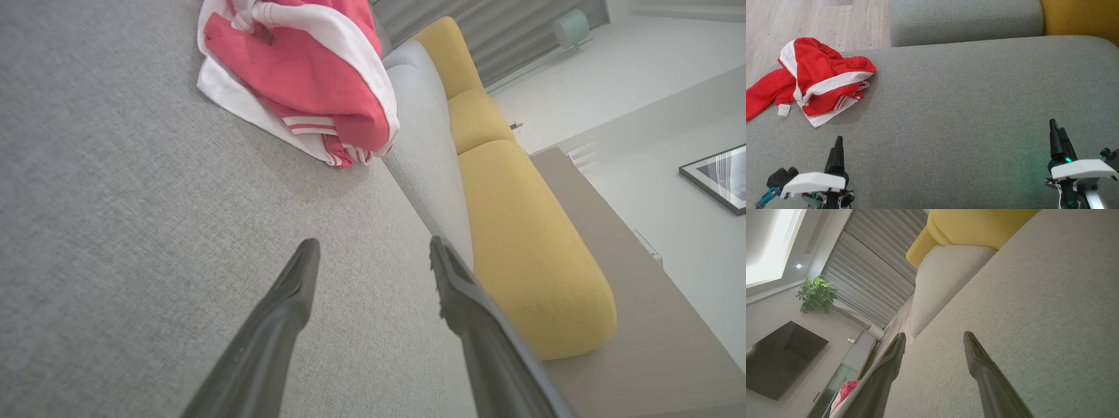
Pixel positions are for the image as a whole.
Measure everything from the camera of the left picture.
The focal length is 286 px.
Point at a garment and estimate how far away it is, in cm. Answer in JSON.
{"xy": [309, 76], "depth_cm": 20.7}
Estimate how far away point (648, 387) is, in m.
0.750
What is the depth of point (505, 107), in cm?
267.9
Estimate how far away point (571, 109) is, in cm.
203.7
